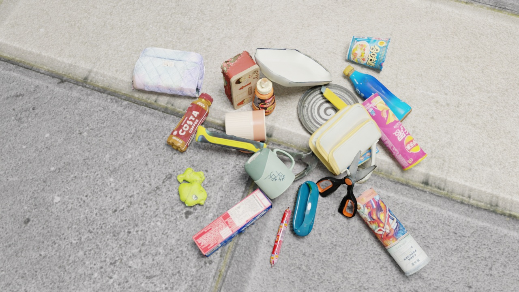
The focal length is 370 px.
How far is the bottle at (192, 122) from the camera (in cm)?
103.0
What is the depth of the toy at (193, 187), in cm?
97.6
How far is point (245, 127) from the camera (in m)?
0.972
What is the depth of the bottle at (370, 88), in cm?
105.5
